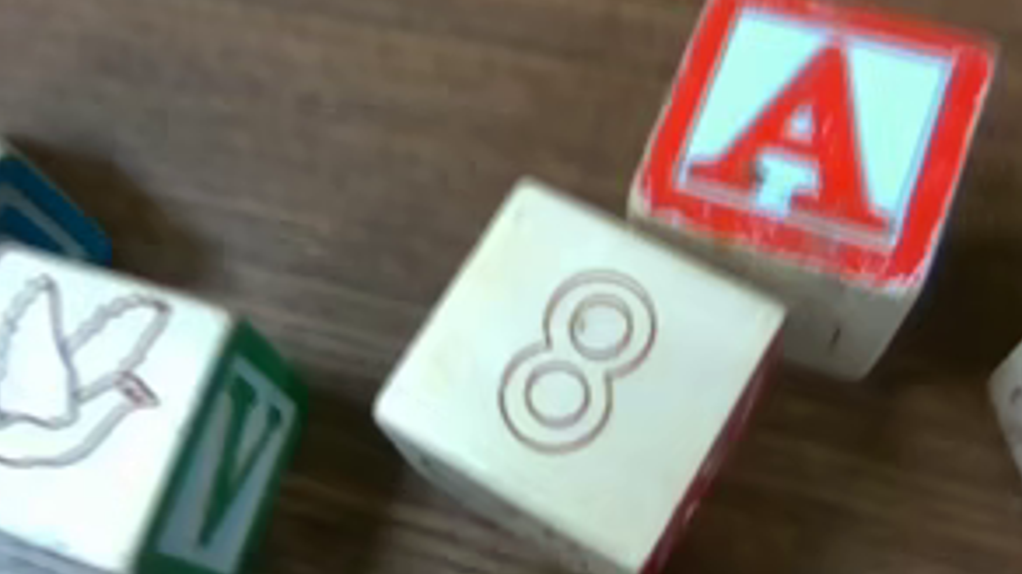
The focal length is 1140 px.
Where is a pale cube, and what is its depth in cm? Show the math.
Pixel: (568, 393)
Edges: (439, 303), (720, 460)
Apparent size = sqrt((720 - 439)^2 + (460 - 303)^2) = 322 px
Physical size ≈ 3.1 cm
Distance = focal length * physical size / apparent size = 1140 * 3.1 / 322 = 11.0 cm
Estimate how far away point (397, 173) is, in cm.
15.6
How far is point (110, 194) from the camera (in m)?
0.163
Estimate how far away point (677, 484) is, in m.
0.105
